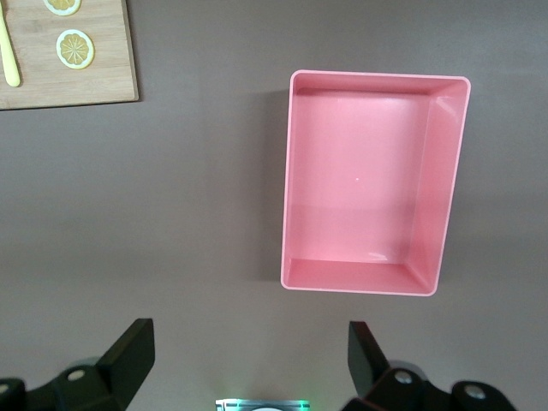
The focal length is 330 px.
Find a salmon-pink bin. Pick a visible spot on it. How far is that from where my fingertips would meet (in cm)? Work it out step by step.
Where the fingertips would meet: at (254, 327), depth ≈ 16.4 cm
Salmon-pink bin: at (373, 139), depth ≈ 55.4 cm
Forward = object depth - fingertip depth = 55.4 - 16.4 = 39.0 cm
Right of the fingertips ≈ 17.4 cm
Down from the fingertips ≈ -17.3 cm
Total distance = sqrt(forward^2 + right^2 + down^2) = sqrt(39.0^2 + 17.4^2 + (-17.3)^2) = 46.1 cm
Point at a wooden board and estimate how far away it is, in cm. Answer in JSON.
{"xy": [50, 85], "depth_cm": 54.2}
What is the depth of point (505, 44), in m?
0.513
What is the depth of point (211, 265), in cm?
61.8
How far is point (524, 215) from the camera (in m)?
0.572
